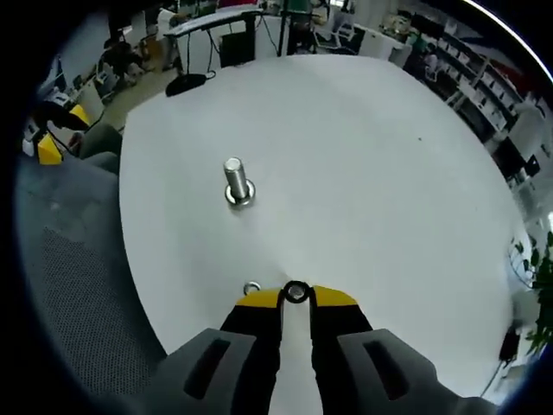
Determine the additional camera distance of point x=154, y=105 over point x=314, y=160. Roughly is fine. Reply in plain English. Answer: About 5 centimeters.
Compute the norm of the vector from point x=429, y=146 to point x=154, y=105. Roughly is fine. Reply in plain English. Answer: About 68 centimeters.
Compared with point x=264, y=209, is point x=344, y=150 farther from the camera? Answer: yes
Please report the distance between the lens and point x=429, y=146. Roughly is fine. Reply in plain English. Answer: Around 32 centimeters.
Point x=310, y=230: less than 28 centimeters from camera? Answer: yes
